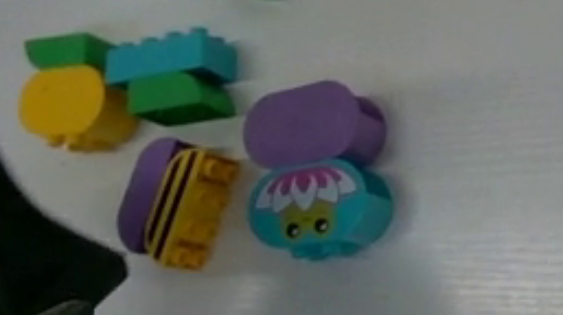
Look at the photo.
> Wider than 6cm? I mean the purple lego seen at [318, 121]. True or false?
false
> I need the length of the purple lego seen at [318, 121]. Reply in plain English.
A ruler laid along the purple lego seen at [318, 121] would read about 6.7cm.
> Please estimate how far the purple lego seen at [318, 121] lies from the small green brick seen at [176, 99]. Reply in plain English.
The straight-line distance between the purple lego seen at [318, 121] and the small green brick seen at [176, 99] is 8.6cm.
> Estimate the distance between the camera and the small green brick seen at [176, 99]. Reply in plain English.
The photo places the small green brick seen at [176, 99] at a depth of 44.3cm.
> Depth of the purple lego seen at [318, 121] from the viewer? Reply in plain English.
The distance from the camera to the purple lego seen at [318, 121] is 40.5cm.
